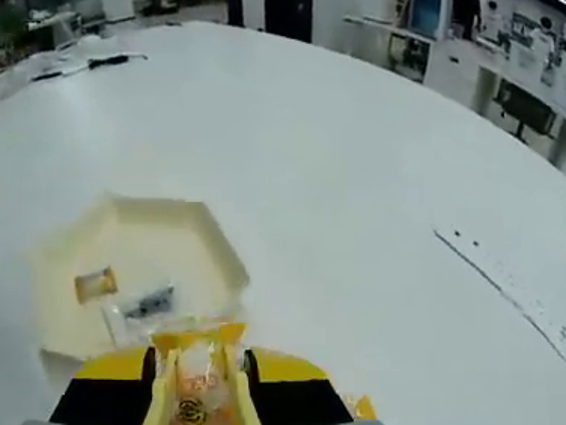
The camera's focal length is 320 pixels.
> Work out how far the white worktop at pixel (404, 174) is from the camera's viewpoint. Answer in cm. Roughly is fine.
49 cm
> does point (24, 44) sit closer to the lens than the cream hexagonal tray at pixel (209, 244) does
no
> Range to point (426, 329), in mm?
289 mm
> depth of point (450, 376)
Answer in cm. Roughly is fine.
25 cm
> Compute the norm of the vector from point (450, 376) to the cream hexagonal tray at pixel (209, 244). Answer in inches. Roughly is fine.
11 in
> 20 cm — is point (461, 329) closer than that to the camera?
no
